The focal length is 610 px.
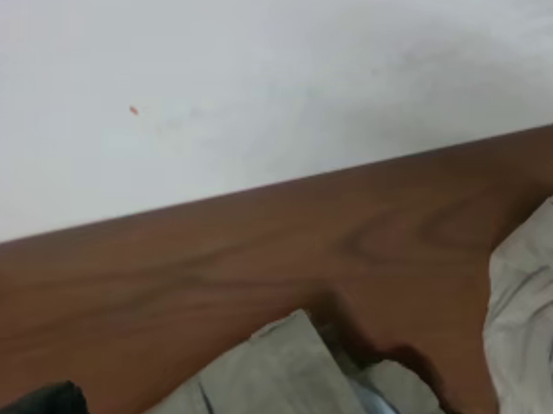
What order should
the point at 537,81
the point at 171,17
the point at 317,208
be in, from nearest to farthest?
the point at 171,17, the point at 537,81, the point at 317,208

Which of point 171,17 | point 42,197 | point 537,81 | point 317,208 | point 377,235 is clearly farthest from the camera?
point 42,197

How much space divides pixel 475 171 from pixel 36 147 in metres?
0.475

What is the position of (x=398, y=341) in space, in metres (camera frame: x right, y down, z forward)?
(0.120, 0.131, 0.585)

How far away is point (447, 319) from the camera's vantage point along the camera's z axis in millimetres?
576

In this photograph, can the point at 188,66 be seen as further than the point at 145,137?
No

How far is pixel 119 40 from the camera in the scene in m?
0.566

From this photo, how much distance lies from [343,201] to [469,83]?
19.6cm

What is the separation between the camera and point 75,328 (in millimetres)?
749

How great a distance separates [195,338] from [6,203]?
30.1 cm

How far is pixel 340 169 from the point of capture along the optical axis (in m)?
0.719

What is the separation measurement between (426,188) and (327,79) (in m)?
0.170

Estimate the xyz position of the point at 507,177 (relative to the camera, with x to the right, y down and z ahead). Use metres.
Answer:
(0.249, -0.032, 0.627)

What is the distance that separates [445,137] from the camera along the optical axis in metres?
0.662

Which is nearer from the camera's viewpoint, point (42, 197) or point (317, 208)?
point (317, 208)

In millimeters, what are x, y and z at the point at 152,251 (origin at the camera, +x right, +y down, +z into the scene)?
(-143, 53, 764)

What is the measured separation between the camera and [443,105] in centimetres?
61.7

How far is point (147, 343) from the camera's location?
69.9 cm

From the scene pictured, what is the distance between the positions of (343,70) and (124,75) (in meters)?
0.207

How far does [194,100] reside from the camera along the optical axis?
2.060 feet

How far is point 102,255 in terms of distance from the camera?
793mm

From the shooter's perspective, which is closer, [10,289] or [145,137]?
[145,137]

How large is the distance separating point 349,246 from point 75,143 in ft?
1.027
